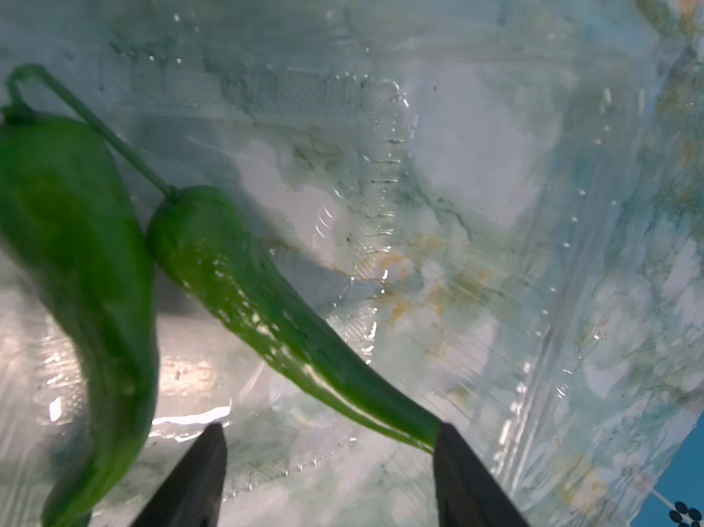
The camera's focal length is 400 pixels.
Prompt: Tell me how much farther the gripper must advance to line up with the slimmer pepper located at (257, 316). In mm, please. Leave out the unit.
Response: 14

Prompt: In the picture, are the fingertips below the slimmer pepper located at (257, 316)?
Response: yes

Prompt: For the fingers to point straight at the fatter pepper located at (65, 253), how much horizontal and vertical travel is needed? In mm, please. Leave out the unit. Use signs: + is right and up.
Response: (-47, 50)

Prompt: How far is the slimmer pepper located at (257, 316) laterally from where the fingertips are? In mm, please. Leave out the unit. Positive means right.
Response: -15

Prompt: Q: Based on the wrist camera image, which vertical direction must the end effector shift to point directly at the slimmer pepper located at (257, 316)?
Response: up

